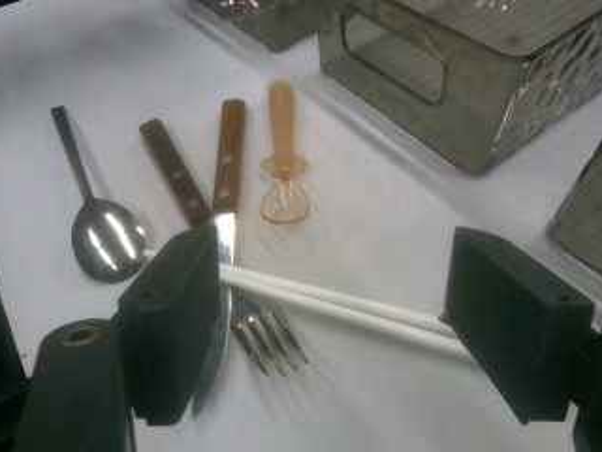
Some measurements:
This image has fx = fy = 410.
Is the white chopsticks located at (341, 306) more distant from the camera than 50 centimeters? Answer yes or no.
no
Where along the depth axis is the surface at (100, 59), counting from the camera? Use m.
0.347 meters from the camera.
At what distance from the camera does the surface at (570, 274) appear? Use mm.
197 millimeters from the camera.
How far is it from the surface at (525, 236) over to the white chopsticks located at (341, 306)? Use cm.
About 10.3 centimeters.
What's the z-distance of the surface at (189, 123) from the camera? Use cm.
It's about 28.8 centimeters away.
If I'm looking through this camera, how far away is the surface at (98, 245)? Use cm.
Roughly 21.9 centimeters.
